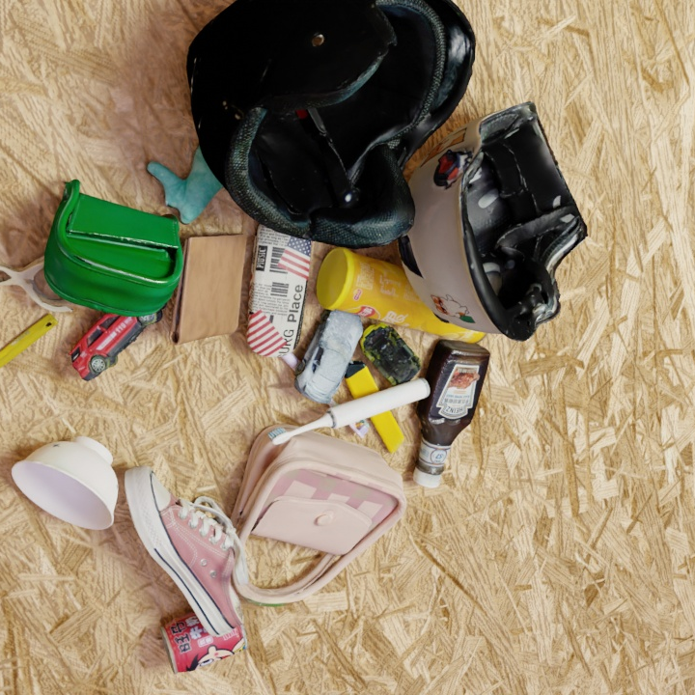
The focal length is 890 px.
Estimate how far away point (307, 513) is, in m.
1.05
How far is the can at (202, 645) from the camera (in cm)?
109.4
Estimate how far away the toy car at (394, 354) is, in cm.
108.4
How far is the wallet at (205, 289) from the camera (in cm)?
94.0
